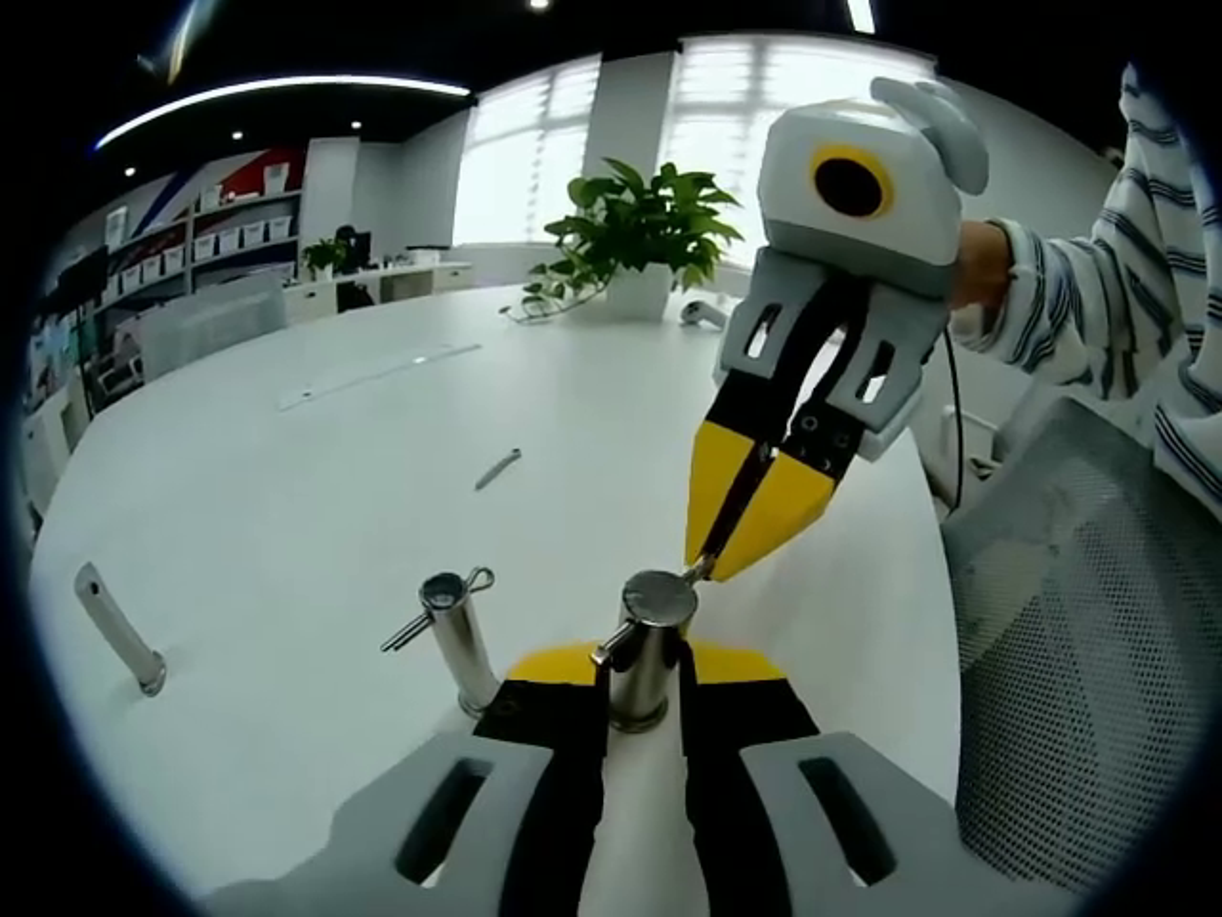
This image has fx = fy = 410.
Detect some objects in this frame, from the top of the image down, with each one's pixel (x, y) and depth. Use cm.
- green potted plant: [636, 239]; 69.9 cm
- green potted plant: [321, 256]; 198.9 cm
- white desk: [312, 300]; 179.4 cm

